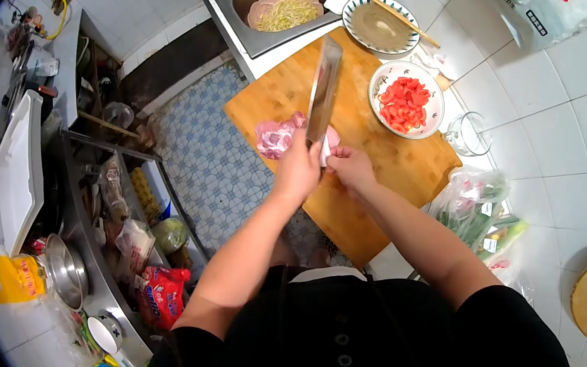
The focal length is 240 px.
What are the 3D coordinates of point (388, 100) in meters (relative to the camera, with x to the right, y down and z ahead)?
(0.209, -0.187, 0.485)

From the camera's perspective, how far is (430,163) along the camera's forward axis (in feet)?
1.608

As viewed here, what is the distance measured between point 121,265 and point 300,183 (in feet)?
2.912

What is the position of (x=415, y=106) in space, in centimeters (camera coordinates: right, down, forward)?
(26.4, -16.8, 45.7)

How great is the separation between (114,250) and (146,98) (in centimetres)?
97.3

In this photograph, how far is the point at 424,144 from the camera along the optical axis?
0.492 m

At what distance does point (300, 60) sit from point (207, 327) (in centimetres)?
54.9

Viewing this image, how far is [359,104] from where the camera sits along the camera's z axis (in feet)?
1.646

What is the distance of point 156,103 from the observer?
130.7 cm

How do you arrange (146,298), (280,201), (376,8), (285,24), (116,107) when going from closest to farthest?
(280,201), (376,8), (285,24), (146,298), (116,107)

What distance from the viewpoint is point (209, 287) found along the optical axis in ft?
0.967

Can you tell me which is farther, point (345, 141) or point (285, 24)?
point (285, 24)

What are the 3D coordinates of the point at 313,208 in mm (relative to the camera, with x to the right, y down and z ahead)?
(42, 51, 497)

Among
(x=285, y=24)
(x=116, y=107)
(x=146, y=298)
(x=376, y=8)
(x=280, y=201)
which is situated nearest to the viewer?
(x=280, y=201)

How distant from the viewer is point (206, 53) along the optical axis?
126.5 centimetres

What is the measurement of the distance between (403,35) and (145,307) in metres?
1.215

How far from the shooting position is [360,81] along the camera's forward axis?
0.504 metres

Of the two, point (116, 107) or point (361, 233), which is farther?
point (116, 107)

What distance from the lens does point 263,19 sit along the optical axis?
2.224ft

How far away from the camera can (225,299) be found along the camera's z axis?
282 mm

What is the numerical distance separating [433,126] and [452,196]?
0.552 ft

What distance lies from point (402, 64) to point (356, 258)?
45.2 cm
